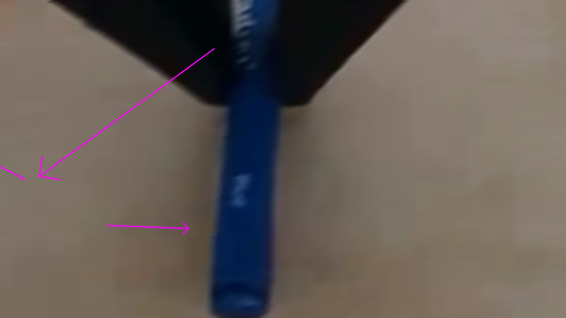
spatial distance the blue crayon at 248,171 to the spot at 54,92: 4.5 centimetres.
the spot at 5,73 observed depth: 12.3 centimetres.
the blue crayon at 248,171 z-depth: 9.5 centimetres.
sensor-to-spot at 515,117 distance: 11.5 centimetres.
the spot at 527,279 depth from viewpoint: 9.6 centimetres.
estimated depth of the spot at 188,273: 9.8 centimetres.
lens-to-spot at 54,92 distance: 12.0 centimetres.
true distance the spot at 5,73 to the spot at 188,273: 5.4 centimetres.
